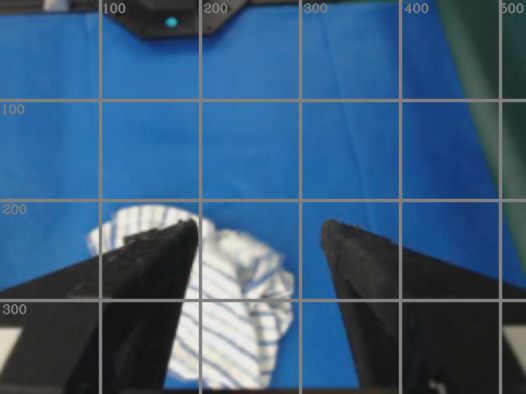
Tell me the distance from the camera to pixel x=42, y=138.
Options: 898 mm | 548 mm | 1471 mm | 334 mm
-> 548 mm
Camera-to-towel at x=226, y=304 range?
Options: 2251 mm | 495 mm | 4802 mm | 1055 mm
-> 495 mm
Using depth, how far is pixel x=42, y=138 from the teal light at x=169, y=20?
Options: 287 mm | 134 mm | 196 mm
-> 196 mm
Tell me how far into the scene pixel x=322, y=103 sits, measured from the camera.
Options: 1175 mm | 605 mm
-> 605 mm
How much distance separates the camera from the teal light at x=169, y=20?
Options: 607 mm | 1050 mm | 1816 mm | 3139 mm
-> 607 mm
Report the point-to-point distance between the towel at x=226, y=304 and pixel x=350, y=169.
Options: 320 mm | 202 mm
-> 202 mm
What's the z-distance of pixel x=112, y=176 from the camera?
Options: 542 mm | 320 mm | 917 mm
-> 542 mm
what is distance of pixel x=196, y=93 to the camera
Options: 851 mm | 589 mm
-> 589 mm
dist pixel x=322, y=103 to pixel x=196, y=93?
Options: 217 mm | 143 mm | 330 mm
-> 143 mm
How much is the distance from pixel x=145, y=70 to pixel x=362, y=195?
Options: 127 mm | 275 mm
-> 275 mm
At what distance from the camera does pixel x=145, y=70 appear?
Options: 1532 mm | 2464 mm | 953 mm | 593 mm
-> 593 mm
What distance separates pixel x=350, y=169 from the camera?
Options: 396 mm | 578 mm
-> 578 mm
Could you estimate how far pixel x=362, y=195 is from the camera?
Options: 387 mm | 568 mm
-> 568 mm
